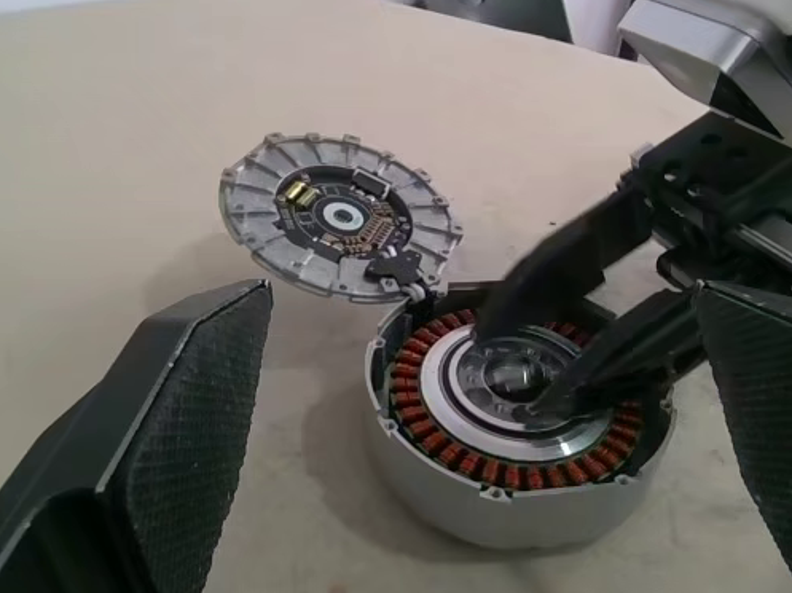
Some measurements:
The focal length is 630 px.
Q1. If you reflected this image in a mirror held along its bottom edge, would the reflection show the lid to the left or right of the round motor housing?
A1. left

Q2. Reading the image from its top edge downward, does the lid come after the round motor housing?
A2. no

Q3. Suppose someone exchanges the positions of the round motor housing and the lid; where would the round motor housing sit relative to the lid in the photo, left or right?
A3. left

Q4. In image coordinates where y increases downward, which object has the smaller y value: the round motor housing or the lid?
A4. the lid

